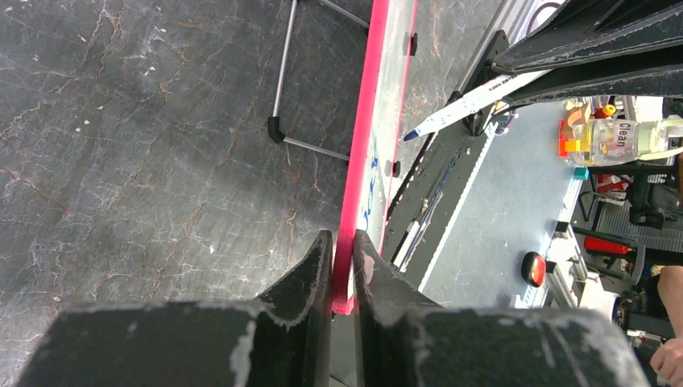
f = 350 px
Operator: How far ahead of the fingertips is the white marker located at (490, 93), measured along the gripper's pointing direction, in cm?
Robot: 5.6
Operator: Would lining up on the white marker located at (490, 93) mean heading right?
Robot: Yep.
